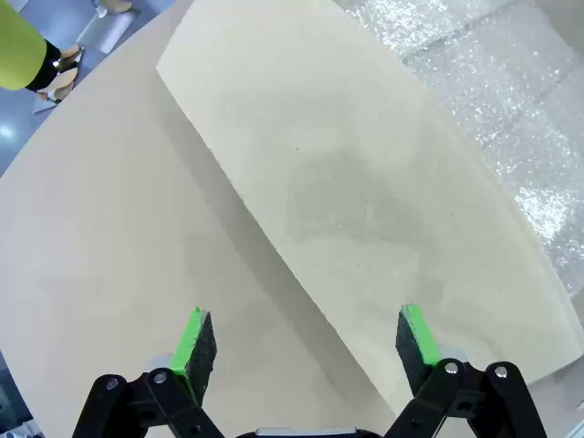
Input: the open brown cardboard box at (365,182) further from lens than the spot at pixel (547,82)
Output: No
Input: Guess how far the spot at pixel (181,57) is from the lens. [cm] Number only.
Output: 22.2
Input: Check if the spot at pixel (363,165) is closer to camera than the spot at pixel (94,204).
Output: Yes
